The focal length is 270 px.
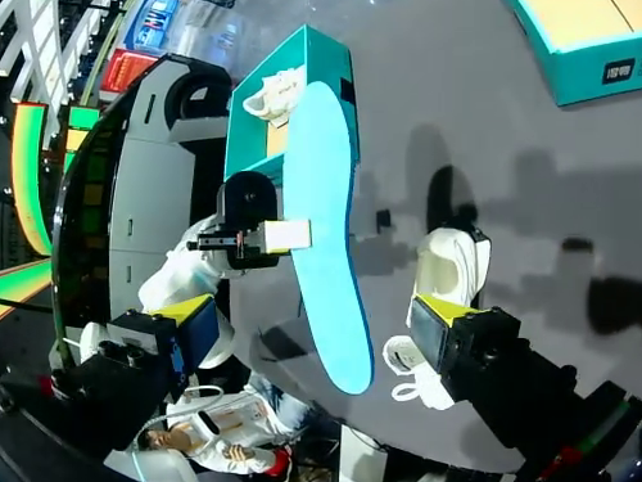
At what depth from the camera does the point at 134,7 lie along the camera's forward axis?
351.1 cm

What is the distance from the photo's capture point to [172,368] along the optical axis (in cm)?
7.2

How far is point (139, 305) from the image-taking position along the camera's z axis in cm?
203.4

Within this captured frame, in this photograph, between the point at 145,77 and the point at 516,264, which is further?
the point at 145,77

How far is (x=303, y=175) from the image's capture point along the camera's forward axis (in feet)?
0.719

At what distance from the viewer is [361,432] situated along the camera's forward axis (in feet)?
1.691

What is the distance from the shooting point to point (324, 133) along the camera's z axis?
0.655 feet

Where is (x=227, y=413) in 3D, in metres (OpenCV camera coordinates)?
(-0.464, 0.914, 1.153)

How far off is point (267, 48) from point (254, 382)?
319.4cm

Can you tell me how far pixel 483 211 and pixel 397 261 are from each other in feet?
0.579

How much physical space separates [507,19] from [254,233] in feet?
1.710

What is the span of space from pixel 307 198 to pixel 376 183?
324 millimetres

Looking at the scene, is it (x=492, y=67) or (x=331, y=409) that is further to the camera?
(x=331, y=409)

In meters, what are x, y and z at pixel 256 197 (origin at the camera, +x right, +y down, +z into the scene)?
(-0.074, -0.049, 0.303)

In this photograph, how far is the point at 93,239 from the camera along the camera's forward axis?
189.3cm

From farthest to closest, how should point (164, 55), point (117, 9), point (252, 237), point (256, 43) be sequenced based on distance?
point (117, 9) → point (256, 43) → point (164, 55) → point (252, 237)

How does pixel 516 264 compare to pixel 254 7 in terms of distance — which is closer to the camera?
pixel 516 264

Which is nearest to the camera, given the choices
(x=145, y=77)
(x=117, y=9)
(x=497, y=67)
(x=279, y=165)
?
(x=497, y=67)

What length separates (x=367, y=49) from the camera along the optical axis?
0.501 metres

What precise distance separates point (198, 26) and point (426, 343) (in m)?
6.661

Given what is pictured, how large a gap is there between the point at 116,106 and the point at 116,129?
0.785 feet

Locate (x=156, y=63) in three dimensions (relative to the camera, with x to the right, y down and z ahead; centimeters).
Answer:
(-177.4, -181.5, 204.1)

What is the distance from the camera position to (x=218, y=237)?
0.261 metres
